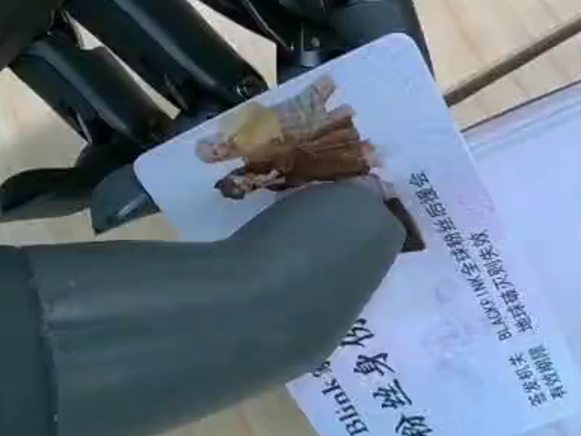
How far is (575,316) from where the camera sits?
0.129 metres

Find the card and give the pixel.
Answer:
(432, 296)

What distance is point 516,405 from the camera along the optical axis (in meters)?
0.123

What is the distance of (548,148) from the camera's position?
13.7 centimetres

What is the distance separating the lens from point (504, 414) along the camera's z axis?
0.406 ft
